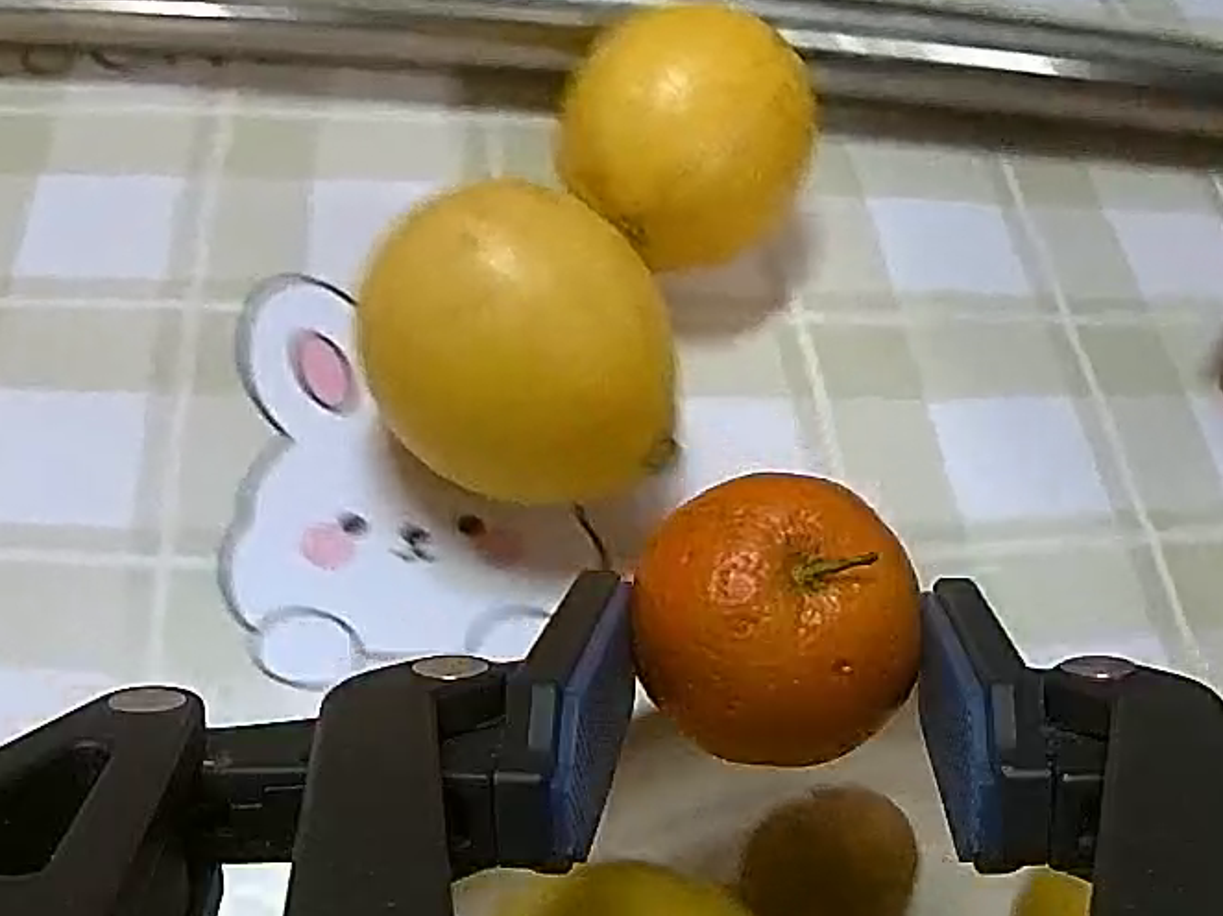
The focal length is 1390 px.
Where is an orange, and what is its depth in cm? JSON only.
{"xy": [778, 621], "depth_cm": 14.4}
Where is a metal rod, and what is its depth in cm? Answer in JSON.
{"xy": [353, 2], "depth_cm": 31.8}
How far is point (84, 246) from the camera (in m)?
0.28
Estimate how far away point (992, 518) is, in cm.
28.3
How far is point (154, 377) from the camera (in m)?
0.26
